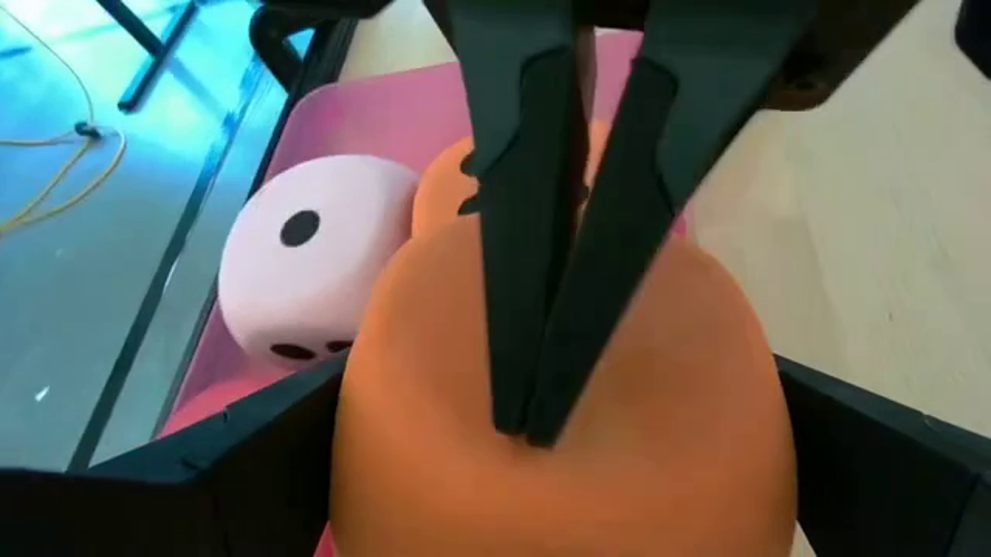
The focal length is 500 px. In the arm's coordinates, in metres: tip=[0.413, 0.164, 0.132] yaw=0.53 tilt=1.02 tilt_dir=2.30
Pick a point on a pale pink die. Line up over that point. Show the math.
Pale pink die: at (302, 254)
Spot straight below the gripper: (545, 370)
Offset right in the image ≈ -0.093 m
Offset up in the image ≈ 0.069 m
Image right, in the arm's axes = (cos(yaw), sin(yaw)) = (cos(0.53), sin(0.53)) = (0.863, 0.506)
Image up, in the arm's axes = (-sin(yaw), cos(yaw)) = (-0.506, 0.863)
Move = offset right × image right + offset up × image up = -0.093 × (0.863, 0.506) + 0.069 × (-0.506, 0.863) = (-0.115, 0.012) m
Target = tip + move = (0.413, 0.164) + (-0.115, 0.012) = (0.298, 0.176) m
Distance to move = √((-0.115)² + 0.012²) = 0.116 m
Lined up to begin with (within 0.02 m)? 0.116 ≥ 0.02, so no
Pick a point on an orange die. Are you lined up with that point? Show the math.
Orange die: at (466, 404)
Spot straight below the gripper: (545, 370)
Offset right in the image ≈ -0.006 m
Offset up in the image ≈ -0.018 m
Image right, in the arm's axes = (cos(yaw), sin(yaw)) = (cos(0.53), sin(0.53)) = (0.863, 0.506)
Image up, in the arm's axes = (-sin(yaw), cos(yaw)) = (-0.506, 0.863)
Move = offset right × image right + offset up × image up = -0.006 × (0.863, 0.506) + (-0.018) × (-0.506, 0.863) = (0.004, -0.019) m
Target = tip + move = (0.413, 0.164) + (0.004, -0.019) = (0.417, 0.145) m
Distance to move = √(0.004² + (-0.019)²) = 0.019 m
Lined up (within 0.02 m)? 0.019 < 0.02, so yes
